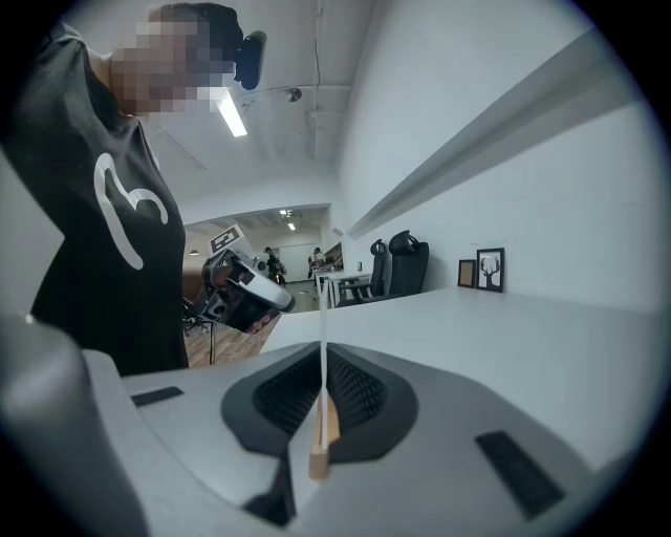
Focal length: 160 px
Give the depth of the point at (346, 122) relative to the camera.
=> Roughly 5.7 feet from the viewpoint.
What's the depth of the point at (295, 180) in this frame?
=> About 8.9 feet from the camera.
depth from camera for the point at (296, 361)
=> It's about 0.3 feet away.
